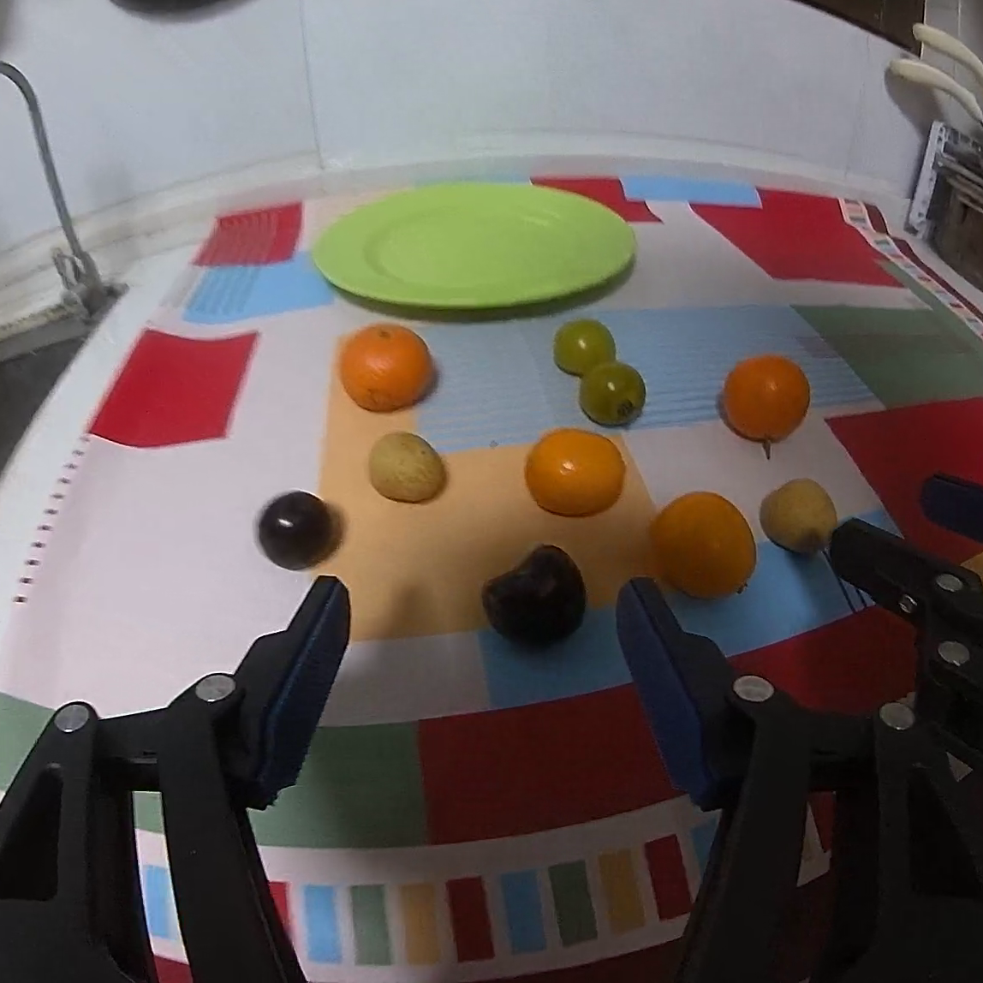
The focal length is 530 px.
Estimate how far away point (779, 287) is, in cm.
32.5
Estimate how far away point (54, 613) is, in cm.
14.9
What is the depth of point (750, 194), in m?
0.44
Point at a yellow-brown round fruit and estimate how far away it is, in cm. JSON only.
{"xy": [798, 514], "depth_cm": 16.1}
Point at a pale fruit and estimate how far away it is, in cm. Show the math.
Pixel: (406, 467)
Edge pixels: (367, 467), (446, 467)
Apparent size = 446 - 367 = 79 px
Actual size ≈ 2.9 cm
Depth = focal length * actual size / apparent size = 530 * 2.9 / 79 = 19.5 cm
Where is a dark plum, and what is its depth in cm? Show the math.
Pixel: (535, 592)
Edge pixels: (496, 631), (580, 572)
Apparent size = sqrt((580 - 496)^2 + (631 - 572)^2) = 103 px
Actual size ≈ 3.0 cm
Depth = focal length * actual size / apparent size = 530 * 3.0 / 103 = 15.4 cm
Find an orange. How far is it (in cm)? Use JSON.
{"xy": [703, 544], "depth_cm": 15.0}
